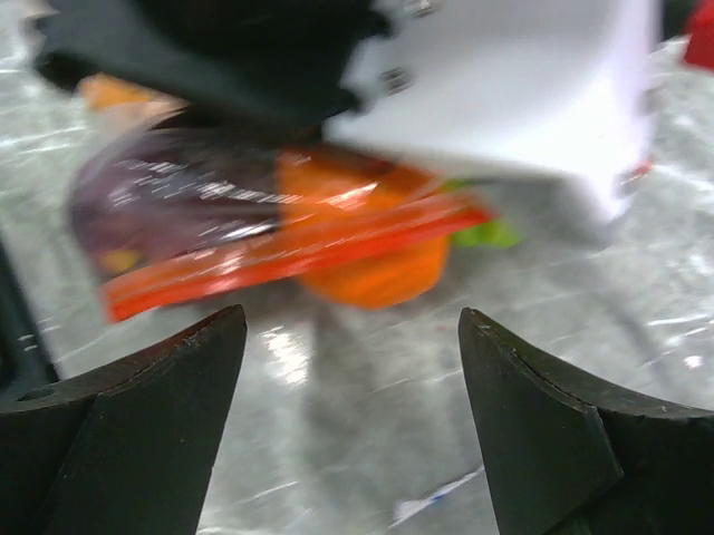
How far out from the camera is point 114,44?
10.0 cm

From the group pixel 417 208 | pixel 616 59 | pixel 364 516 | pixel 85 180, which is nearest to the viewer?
pixel 616 59

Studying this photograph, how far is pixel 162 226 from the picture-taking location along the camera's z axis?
145 millimetres

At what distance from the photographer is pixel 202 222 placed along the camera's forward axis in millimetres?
143

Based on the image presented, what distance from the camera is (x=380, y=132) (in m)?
0.095

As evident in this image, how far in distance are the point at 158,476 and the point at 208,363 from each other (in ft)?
0.103

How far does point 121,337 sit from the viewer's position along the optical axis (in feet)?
0.705

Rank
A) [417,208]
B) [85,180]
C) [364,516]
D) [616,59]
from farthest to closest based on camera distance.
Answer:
[364,516] → [85,180] → [417,208] → [616,59]

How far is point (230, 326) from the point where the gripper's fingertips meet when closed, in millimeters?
39

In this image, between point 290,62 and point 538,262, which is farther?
point 538,262

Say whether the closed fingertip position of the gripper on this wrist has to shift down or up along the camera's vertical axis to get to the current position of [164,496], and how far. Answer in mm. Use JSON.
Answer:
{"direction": "down", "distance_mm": 31}

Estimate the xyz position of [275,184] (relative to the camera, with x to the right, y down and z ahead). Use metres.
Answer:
(-0.029, -0.026, 0.142)

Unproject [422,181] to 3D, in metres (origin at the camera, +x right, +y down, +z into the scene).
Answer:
(0.018, -0.026, 0.137)

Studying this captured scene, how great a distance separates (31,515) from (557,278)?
195 mm

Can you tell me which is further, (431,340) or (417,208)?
(431,340)

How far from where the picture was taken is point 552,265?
20.0 cm

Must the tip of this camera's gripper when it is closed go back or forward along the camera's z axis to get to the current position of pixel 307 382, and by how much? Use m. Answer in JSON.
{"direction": "forward", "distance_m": 0.052}

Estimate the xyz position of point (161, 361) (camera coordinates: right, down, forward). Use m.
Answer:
(-0.045, 0.021, 0.096)

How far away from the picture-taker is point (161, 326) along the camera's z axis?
0.701 ft

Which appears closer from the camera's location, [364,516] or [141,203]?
[141,203]

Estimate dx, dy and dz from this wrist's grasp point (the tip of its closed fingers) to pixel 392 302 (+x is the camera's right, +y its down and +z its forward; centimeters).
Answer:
(1.5, -0.5, 1.3)

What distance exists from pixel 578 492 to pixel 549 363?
0.033 m

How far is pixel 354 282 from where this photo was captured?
0.149m

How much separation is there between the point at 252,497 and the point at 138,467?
13.1 centimetres

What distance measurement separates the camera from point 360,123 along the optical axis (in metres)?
0.097

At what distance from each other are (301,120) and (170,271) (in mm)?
73

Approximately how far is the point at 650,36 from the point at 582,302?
0.132 m
